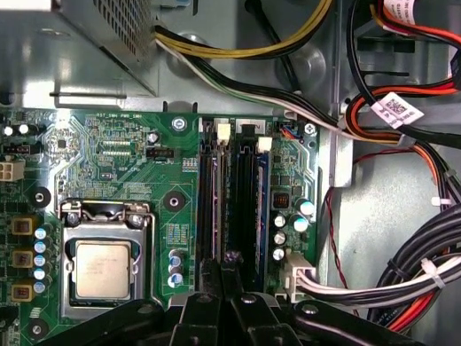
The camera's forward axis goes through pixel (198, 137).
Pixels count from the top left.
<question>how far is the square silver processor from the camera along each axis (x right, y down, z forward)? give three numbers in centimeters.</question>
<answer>[-5.2, 6.8, 19.1]</answer>
